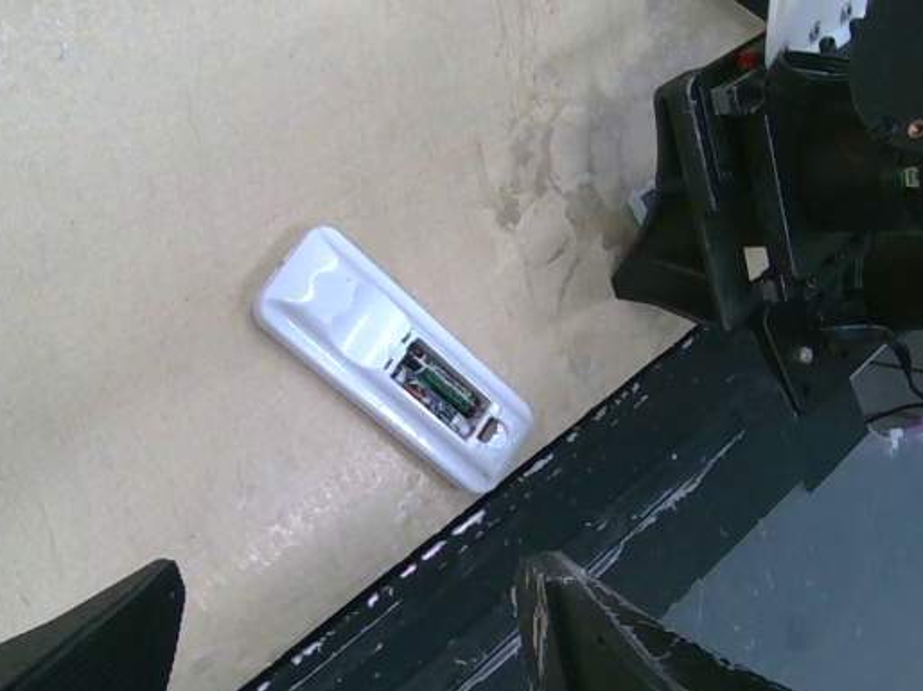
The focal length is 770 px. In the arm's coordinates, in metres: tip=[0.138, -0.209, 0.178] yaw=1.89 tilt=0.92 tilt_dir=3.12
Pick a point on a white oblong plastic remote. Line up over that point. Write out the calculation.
White oblong plastic remote: pixel (334, 306)
Where the gripper would land: (198, 500)
Error right in the image ≈ 0.046 m
Error up in the image ≈ 0.076 m
Image right, in the arm's axes = (cos(yaw), sin(yaw)) = (cos(1.89), sin(1.89)) = (-0.314, 0.949)
Image up, in the arm's axes = (-sin(yaw), cos(yaw)) = (-0.949, -0.314)
Move = error right × image right + error up × image up = 0.046 × (-0.314, 0.949) + 0.076 × (-0.949, -0.314) = (-0.087, 0.020) m
New position = tip + move = (0.138, -0.209) + (-0.087, 0.020) = (0.051, -0.189) m
Distance to move = √((-0.087)² + 0.020²) = 0.089 m
Lined up to begin with (within 0.02 m)? 0.089 ≥ 0.02, so no
